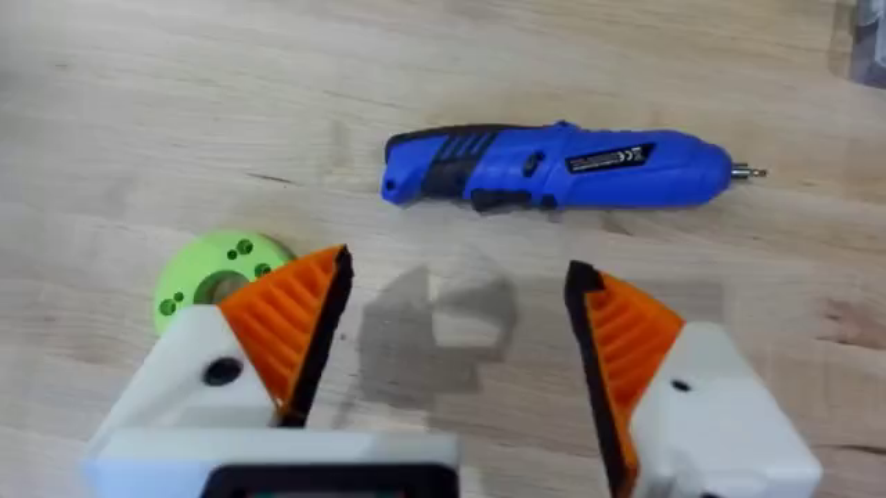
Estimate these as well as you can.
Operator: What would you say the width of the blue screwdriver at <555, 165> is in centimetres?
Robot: 5cm
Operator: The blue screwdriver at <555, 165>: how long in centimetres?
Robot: 20cm
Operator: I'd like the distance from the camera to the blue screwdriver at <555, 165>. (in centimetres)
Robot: 28cm
